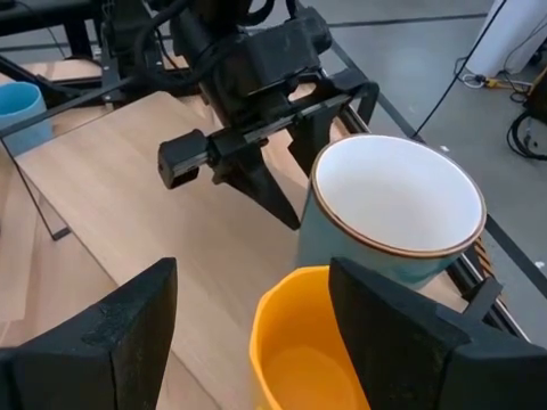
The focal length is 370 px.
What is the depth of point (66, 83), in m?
0.715
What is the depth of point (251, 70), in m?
0.251
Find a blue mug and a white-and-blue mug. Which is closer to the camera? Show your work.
Blue mug: pixel (11, 101), depth ≈ 57.1 cm
White-and-blue mug: pixel (393, 216), depth ≈ 20.3 cm
Comparison: 20.3 < 57.1
Answer: white-and-blue mug
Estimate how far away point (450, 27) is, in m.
3.041
